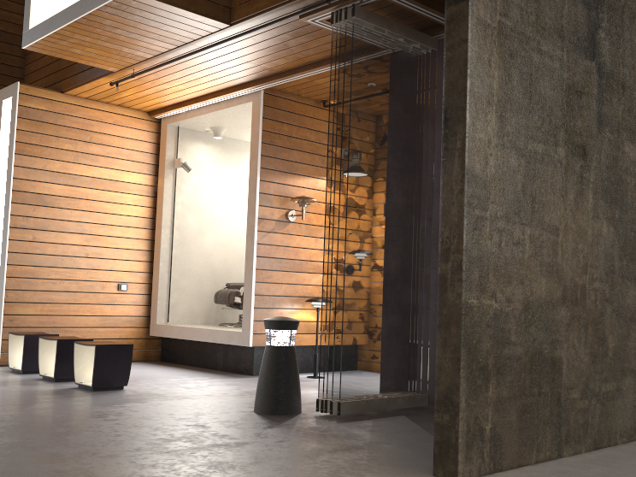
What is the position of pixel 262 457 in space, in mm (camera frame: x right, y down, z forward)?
(-286, 1140, 3946)

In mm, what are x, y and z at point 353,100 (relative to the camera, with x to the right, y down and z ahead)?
(259, -1002, 5497)

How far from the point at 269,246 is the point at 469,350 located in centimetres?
462

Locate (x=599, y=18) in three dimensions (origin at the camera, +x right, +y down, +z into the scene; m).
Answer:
(1.74, -1.36, 4.61)

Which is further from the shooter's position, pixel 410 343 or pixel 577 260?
pixel 410 343

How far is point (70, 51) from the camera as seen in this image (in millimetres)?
7209

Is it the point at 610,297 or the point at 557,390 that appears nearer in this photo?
the point at 557,390

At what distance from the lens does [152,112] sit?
9379mm

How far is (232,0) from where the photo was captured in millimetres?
6313

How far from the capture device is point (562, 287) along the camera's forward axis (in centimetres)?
421

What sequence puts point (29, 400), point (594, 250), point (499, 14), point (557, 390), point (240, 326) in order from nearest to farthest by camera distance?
point (499, 14) → point (557, 390) → point (594, 250) → point (29, 400) → point (240, 326)

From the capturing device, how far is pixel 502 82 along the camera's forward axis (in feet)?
12.7

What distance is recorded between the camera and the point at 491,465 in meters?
3.70

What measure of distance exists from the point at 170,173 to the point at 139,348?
217cm

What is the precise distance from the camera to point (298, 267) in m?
8.30

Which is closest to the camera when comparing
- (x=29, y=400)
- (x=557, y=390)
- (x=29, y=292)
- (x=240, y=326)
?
(x=557, y=390)

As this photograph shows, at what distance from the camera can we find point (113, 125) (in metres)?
9.12

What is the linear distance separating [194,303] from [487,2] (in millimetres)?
6573

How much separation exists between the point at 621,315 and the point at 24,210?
636 cm

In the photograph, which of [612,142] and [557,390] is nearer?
[557,390]

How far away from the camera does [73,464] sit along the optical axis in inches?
145

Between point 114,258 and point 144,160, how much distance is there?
1.27 metres

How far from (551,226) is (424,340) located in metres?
2.04
